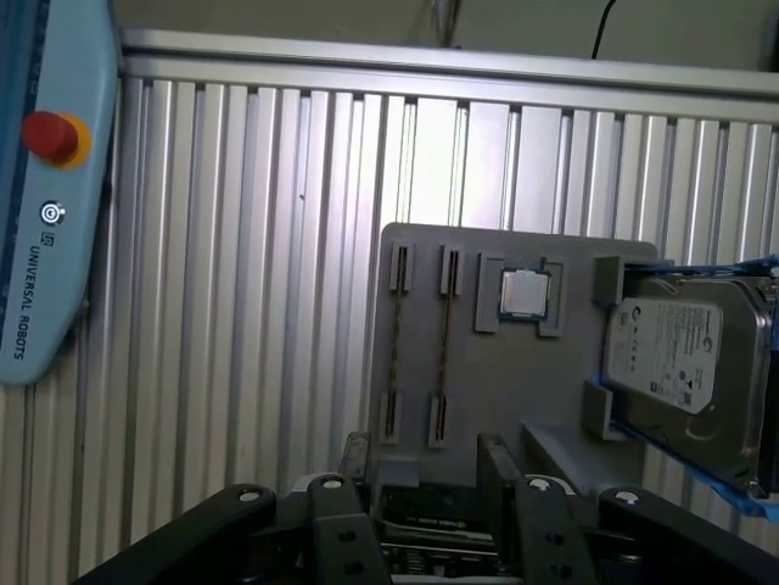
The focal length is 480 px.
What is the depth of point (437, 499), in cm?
31.7
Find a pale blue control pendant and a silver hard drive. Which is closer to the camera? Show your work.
Pale blue control pendant: at (56, 244), depth ~ 32.4 cm
Silver hard drive: at (683, 352), depth ~ 26.4 cm
Comparison: 26.4 < 32.4
Answer: silver hard drive
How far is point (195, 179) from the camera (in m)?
0.362
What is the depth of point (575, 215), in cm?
36.1
